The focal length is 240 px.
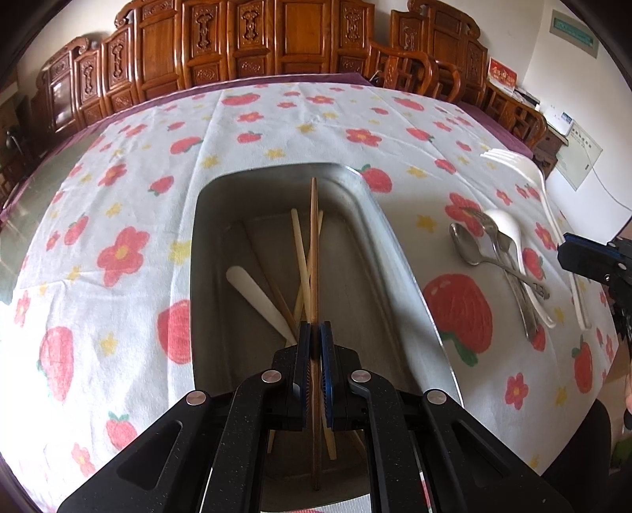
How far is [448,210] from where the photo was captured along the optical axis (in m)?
0.247

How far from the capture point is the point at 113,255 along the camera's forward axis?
18.2 centimetres

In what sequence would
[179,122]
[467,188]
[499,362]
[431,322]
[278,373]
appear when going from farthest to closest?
1. [179,122]
2. [467,188]
3. [499,362]
4. [431,322]
5. [278,373]

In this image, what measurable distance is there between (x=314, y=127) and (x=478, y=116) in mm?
1089

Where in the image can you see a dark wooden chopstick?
(313, 245)

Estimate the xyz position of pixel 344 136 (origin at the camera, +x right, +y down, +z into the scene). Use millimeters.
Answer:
(41, -190, 312)

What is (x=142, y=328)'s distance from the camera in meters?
0.151

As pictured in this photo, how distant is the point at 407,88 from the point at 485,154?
52.2 cm

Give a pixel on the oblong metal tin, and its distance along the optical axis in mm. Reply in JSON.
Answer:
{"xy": [399, 261], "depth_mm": 140}

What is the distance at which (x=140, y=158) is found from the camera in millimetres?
273

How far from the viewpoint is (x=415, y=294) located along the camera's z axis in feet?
0.420

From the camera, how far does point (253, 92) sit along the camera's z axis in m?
0.417

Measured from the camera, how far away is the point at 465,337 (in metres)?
0.167

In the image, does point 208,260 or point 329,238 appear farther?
point 329,238

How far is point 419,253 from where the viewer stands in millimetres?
208

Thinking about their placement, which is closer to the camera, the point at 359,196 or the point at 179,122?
the point at 359,196

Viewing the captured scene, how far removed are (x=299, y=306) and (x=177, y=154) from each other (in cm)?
28.1

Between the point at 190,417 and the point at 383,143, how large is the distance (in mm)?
372

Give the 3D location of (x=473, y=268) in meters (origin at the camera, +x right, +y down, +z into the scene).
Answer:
(0.157, 0.000, 0.206)
